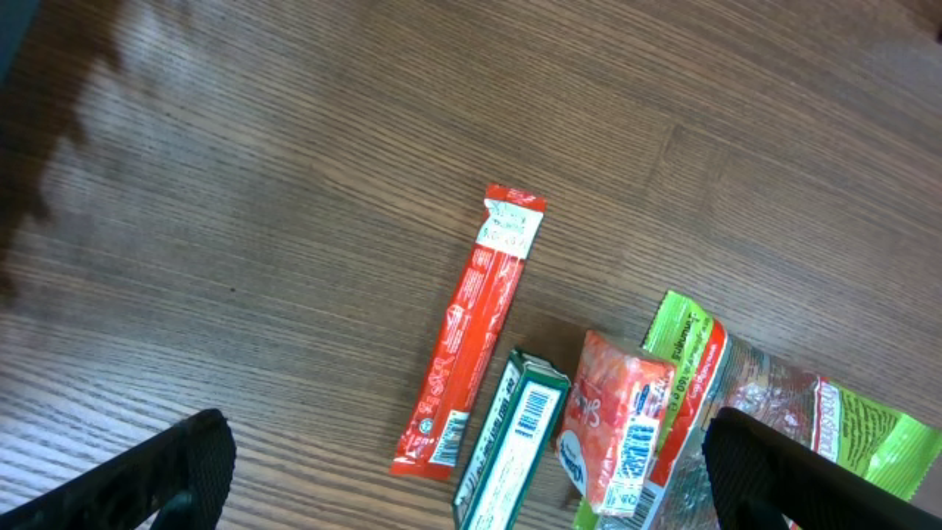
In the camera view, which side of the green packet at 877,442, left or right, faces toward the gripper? left
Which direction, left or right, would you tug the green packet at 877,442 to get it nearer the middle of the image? left
